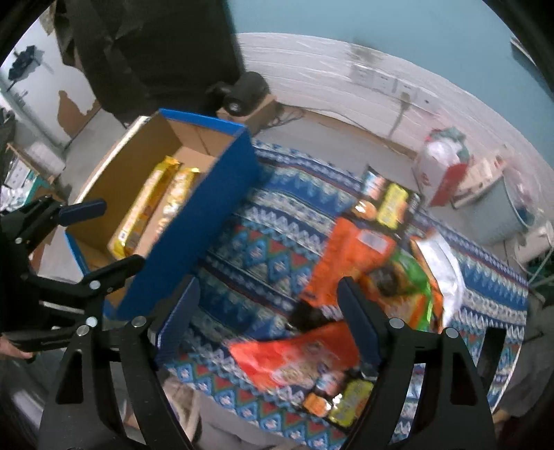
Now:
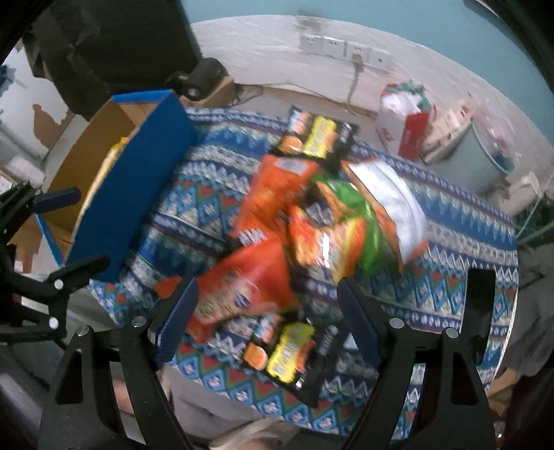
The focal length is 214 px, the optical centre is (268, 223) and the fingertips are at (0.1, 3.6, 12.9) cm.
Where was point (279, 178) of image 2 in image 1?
[362, 254]
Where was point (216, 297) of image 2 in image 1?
[300, 365]
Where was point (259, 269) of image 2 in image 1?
[342, 343]
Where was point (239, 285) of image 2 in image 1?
[323, 356]
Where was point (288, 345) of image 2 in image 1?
[350, 397]
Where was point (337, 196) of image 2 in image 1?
[407, 275]
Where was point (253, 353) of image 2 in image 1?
[315, 402]
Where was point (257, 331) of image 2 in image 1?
[319, 384]
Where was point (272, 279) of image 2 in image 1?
[351, 349]
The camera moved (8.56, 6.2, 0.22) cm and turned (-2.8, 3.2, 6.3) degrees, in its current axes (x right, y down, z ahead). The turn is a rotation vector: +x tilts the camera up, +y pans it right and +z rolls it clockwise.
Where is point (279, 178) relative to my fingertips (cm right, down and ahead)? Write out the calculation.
In image 1: (362, 254)
Lens distortion: too large to triangulate
Depth ≈ 22.6 cm
Right of the camera ≈ 1.2 cm
Down from the camera ≈ -4.9 cm
Offset = (right, down, depth) - fingertips = (1.2, -4.9, 22.6) - (0.1, 3.6, 12.9) = (1.1, -8.5, 9.7) cm
Between the fingers? no
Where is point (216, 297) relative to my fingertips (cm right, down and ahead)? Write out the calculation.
In image 1: (300, 365)
Lens distortion: too large to triangulate
Depth ≈ 18.9 cm
Right of the camera ≈ -4.9 cm
Down from the camera ≈ 6.9 cm
Offset = (right, down, depth) - fingertips = (-4.9, 6.9, 18.9) - (0.1, 3.6, 12.9) = (-5.0, 3.3, 6.0) cm
Between the fingers? no
